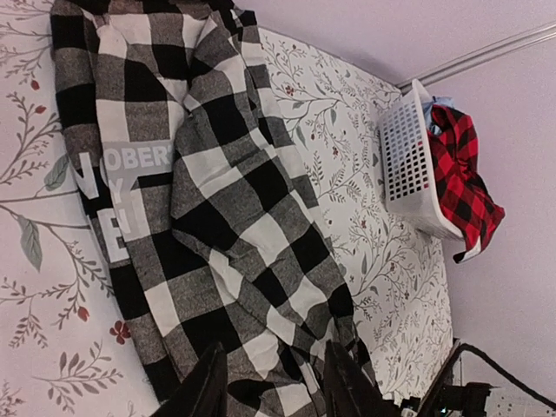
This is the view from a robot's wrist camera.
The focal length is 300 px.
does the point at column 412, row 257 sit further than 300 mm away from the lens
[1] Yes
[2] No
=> 1
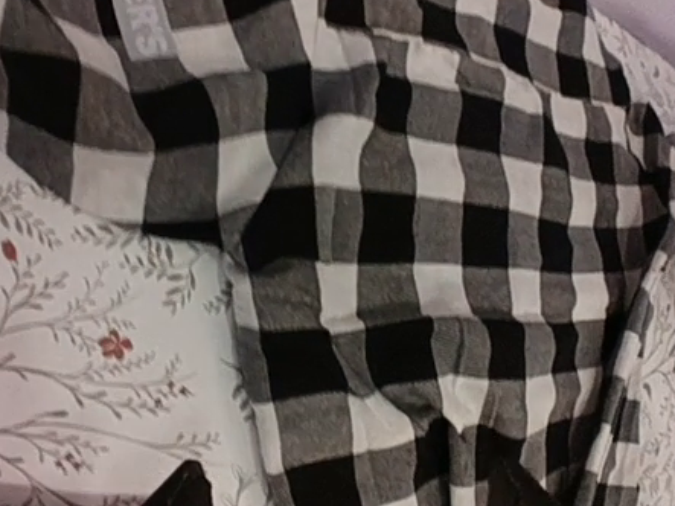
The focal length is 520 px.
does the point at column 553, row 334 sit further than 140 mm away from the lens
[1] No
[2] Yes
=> 2
